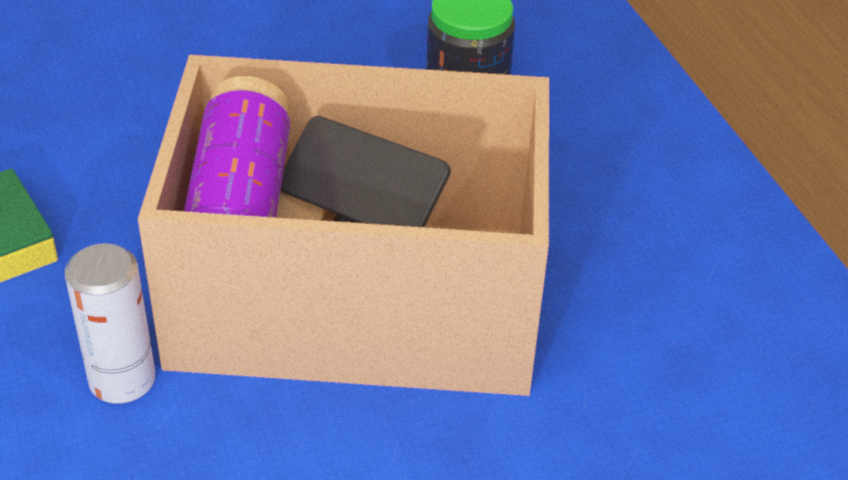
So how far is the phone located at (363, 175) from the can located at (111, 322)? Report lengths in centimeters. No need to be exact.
around 23 centimetres
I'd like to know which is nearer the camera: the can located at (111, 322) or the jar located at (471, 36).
the can
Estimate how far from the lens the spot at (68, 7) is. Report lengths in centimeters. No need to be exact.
around 149 centimetres
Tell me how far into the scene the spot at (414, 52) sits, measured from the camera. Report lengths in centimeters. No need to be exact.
around 145 centimetres
